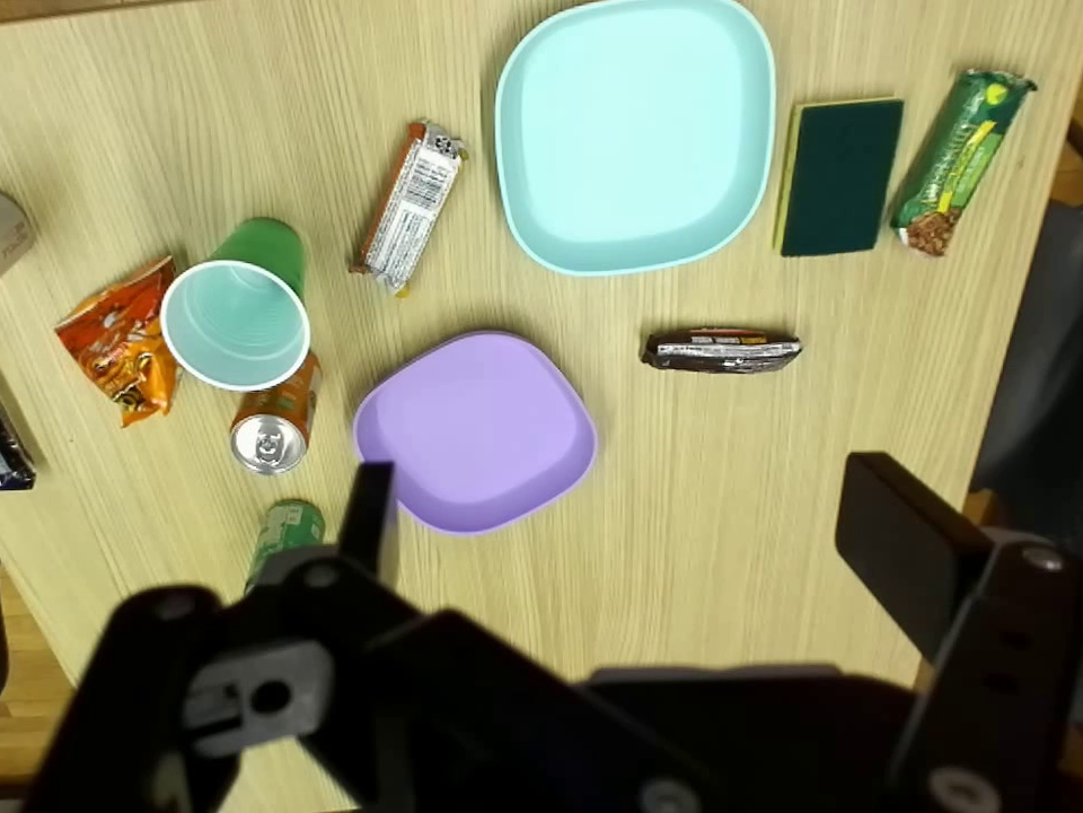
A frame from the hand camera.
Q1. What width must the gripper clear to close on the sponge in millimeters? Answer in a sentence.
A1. It measures about 77 mm.

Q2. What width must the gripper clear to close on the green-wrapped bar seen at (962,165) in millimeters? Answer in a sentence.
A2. It measures about 47 mm.

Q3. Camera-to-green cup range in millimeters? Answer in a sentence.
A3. The camera is 538 mm from the green cup.

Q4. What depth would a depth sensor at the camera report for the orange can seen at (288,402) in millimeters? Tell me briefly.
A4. Looks like 594 mm.

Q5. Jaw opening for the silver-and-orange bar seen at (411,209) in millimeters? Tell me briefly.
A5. About 38 mm across.

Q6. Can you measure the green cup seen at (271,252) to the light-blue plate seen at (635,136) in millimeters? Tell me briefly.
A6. Straight line: 266 mm.

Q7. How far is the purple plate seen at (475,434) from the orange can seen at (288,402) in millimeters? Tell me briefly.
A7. 186 mm

